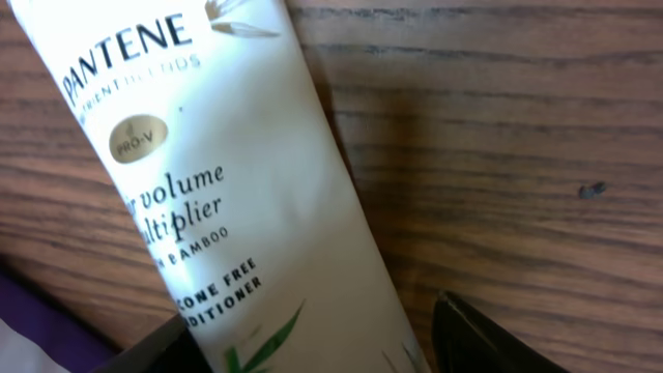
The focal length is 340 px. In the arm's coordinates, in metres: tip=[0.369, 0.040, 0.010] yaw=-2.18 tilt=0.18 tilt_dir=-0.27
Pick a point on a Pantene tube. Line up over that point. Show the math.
Pantene tube: at (139, 53)
Spot straight below the gripper: (331, 276)
Offset right in the picture ≈ -0.031 m
Offset up in the picture ≈ 0.065 m
Picture right, in the arm's axes = (cos(yaw), sin(yaw)) = (cos(-2.18), sin(-2.18)) = (-0.572, -0.820)
Picture up, in the arm's axes = (-sin(yaw), cos(yaw)) = (0.820, -0.572)
Move = offset right · picture right + offset up · picture up = -0.031 · (-0.572, -0.820) + 0.065 · (0.820, -0.572) = (0.071, -0.012) m
New position = tip + move = (0.369, 0.040) + (0.071, -0.012) = (0.440, 0.028) m
Distance to move = √(0.071² + (-0.012)²) = 0.072 m
Lined up before moving (within 0.02 m)? 0.072 ≥ 0.02, so no
